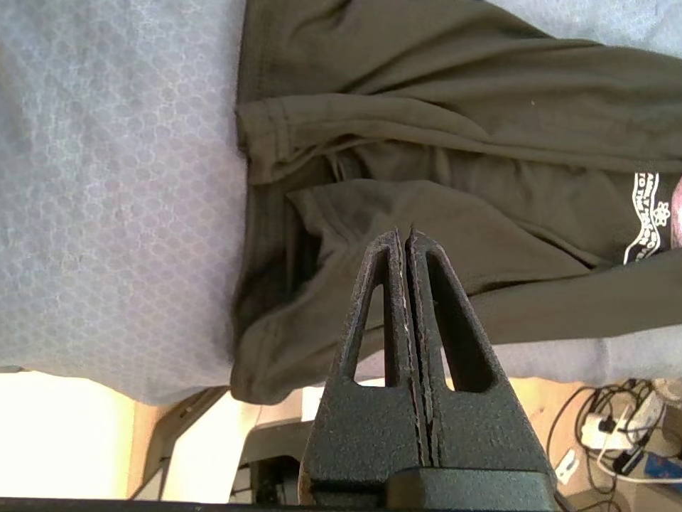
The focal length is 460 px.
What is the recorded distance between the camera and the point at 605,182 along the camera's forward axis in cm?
33.1

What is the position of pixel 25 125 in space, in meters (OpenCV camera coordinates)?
(-0.148, -0.061, 0.224)

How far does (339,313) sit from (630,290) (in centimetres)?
23.4

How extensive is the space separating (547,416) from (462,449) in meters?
1.106

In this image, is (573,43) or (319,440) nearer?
(319,440)

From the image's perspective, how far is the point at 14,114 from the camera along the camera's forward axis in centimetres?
22.6

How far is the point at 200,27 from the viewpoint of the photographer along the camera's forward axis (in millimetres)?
235

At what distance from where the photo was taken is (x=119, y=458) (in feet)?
2.493

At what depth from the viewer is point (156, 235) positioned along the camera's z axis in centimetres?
24.2

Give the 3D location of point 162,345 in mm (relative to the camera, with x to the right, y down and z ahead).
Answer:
(-101, 51, 266)

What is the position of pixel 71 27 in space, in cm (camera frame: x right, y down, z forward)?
(-12.7, -10.8, 22.6)

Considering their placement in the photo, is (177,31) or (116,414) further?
(116,414)

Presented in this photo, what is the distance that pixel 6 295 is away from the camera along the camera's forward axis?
0.242 metres

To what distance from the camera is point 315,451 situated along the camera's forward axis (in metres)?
0.072

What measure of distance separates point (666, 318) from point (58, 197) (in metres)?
0.431

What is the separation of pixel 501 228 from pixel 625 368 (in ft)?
0.842

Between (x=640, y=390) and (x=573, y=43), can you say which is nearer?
(x=573, y=43)

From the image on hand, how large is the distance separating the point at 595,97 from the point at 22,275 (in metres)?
0.356

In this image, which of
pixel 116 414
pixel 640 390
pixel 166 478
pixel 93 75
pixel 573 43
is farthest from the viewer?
pixel 640 390

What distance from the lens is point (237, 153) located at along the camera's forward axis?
0.806ft

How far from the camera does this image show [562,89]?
29.1 centimetres

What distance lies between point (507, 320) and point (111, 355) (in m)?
0.239

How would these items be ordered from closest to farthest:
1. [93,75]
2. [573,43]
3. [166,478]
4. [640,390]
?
[93,75] < [573,43] < [166,478] < [640,390]
